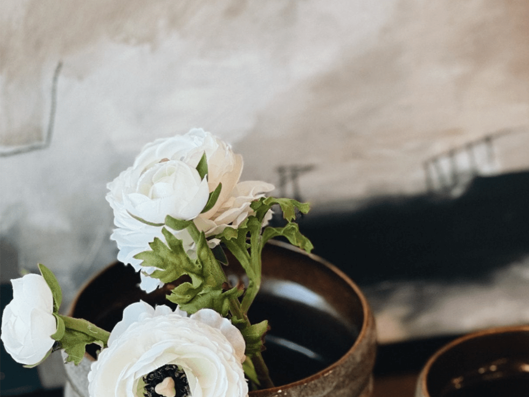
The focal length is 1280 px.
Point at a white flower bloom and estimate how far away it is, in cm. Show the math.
Pixel: (203, 222)
Endpoints: (112, 233), (242, 160)
Span in pixels = √((242 - 112)² + (233 - 160)²) = 149 px
Real span ≈ 7.3 cm
Distance = focal length × real span / span in pixels = 1280 × 7.3 / 149 = 62.7 cm
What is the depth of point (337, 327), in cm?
76.9
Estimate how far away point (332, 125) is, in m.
0.843
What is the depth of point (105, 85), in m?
0.797
